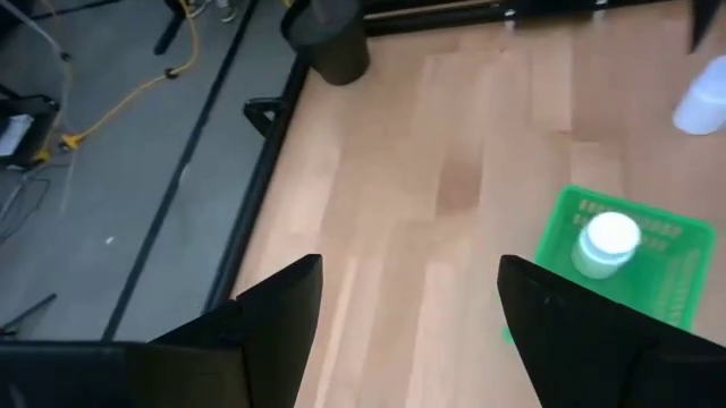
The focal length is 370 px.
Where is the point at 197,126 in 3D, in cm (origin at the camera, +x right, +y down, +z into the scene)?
(-94.9, -46.0, 206.0)

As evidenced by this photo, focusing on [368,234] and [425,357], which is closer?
[425,357]

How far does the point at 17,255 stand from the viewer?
2081 millimetres

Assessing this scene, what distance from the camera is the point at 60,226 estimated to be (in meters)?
2.078

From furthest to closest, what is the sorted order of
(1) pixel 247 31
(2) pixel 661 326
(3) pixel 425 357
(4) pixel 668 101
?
(1) pixel 247 31 > (4) pixel 668 101 > (3) pixel 425 357 > (2) pixel 661 326

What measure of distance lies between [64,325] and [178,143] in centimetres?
105.8

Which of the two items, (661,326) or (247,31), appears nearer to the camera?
(661,326)

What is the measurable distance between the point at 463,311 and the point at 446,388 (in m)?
0.075

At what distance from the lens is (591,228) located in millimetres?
295

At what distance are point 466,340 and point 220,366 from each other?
34.8 centimetres

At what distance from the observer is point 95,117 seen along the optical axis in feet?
8.055

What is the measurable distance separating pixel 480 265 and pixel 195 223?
1659 millimetres

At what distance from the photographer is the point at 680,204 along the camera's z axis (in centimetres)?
35.1

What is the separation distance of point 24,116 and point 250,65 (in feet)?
5.450

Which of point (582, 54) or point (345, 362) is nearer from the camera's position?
point (345, 362)

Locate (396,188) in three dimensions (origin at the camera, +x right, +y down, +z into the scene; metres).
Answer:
(0.037, -0.024, 0.458)

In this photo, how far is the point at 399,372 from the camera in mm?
365

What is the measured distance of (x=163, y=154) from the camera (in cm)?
205.8

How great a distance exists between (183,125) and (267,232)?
194.5 cm

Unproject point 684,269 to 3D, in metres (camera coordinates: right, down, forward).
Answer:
(0.268, 0.051, 0.305)

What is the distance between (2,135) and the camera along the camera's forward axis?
2414 millimetres

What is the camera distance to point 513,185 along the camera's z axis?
41.2 centimetres

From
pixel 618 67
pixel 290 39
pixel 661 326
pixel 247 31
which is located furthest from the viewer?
pixel 247 31
